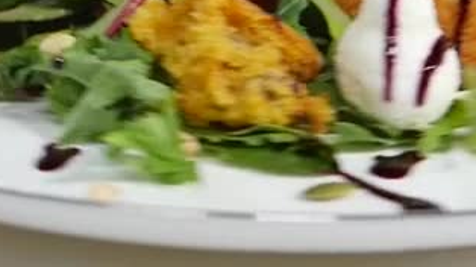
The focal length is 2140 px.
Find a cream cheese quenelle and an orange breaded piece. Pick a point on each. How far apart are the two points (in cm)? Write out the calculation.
Cream cheese quenelle: at (397, 55), depth: about 54.6 cm
Orange breaded piece: at (231, 59), depth: about 54.2 cm
Offset across the image: about 4.3 cm
Depth offset = 54.6 - 54.2 = 0.4 cm
Distance = sqrt(offset across the image^2 + depth offset^2) = sqrt(4.3^2 + 0.4^2) = 4.3 cm
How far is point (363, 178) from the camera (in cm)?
52.1
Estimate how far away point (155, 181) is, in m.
0.512
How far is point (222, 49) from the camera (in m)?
0.543
